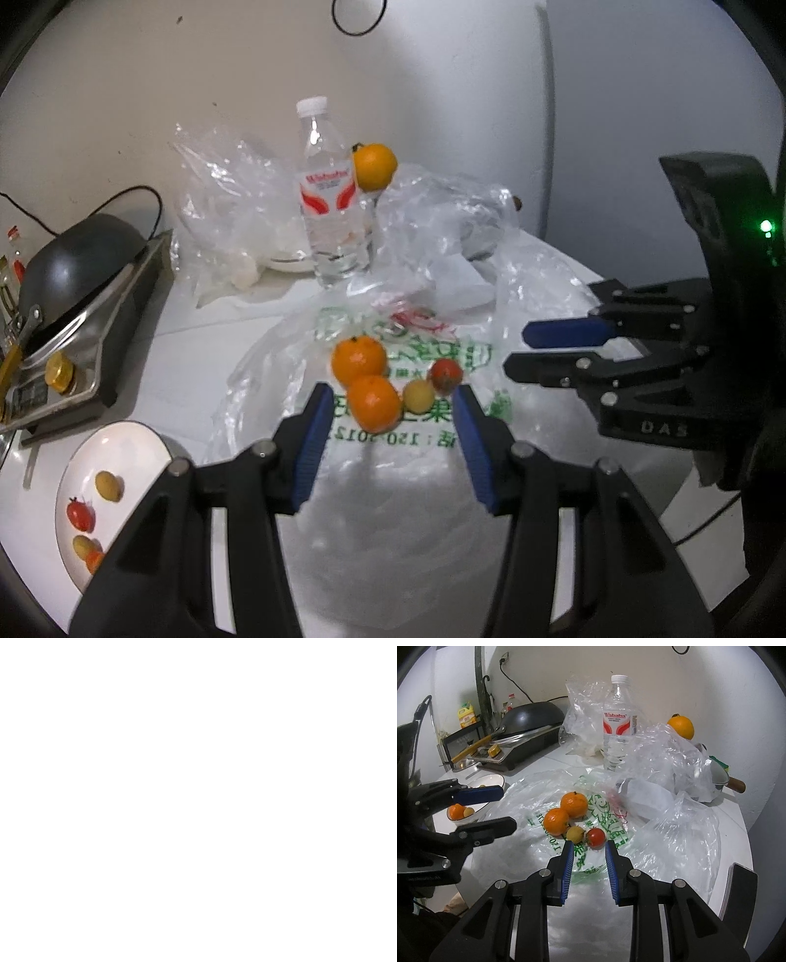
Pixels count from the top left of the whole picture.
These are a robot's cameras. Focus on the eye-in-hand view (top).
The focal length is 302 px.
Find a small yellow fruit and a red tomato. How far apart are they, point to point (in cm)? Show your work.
Small yellow fruit: at (419, 397), depth ≈ 20.9 cm
Red tomato: at (447, 375), depth ≈ 22.1 cm
Difference across the image ≈ 2.5 cm
Depth difference = 22.1 − 20.9 = 1.2 cm
Distance = √(difference across the image² + depth difference²) = √(2.5² + 1.2²) = 2.8 cm
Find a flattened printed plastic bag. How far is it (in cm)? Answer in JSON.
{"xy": [418, 442], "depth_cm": 20.0}
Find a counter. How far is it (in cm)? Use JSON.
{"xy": [186, 353], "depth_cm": 29.3}
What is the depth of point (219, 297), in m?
0.38
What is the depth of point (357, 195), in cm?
28.5
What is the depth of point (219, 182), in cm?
24.6
